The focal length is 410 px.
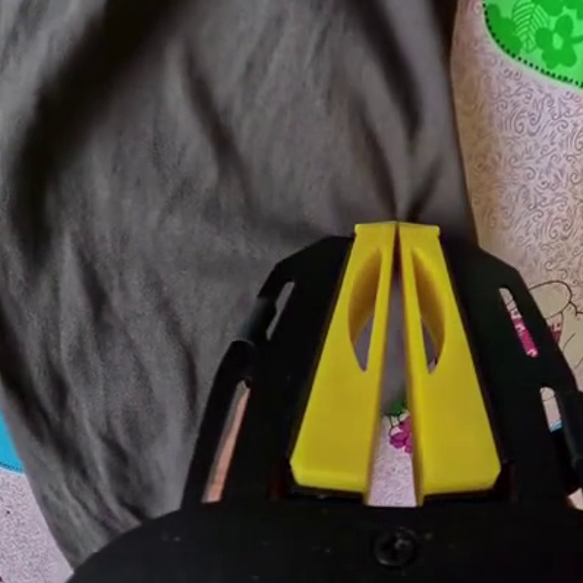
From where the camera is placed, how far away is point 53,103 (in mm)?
153

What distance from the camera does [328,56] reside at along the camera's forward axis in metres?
0.148

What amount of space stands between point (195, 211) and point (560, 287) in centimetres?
19.6

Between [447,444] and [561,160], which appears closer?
[447,444]

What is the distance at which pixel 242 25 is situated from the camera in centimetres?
14.5

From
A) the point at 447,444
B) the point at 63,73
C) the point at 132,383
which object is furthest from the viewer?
the point at 132,383

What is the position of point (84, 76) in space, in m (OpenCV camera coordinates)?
(-0.091, -0.085, 0.150)

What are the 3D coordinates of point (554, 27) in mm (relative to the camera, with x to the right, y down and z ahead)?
(126, -130, 148)

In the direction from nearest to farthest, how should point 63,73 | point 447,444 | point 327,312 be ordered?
point 447,444, point 327,312, point 63,73

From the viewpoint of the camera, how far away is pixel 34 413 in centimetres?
21.5

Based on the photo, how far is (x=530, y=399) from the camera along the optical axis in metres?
0.069

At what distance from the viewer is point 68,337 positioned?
7.83 inches

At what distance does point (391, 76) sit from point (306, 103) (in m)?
0.037

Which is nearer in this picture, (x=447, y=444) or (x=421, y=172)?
(x=447, y=444)

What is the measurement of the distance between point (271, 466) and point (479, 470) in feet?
0.115

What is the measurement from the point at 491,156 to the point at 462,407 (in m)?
0.150

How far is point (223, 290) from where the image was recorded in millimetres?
184

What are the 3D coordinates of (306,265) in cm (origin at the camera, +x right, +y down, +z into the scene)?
(0.4, -0.6, 10.5)

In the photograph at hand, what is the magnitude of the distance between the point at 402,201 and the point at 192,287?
0.100 metres

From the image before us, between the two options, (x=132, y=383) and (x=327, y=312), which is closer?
(x=327, y=312)

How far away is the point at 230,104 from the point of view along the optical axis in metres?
0.157

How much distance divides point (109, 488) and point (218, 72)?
23.8 cm

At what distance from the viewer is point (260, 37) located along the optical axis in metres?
0.147
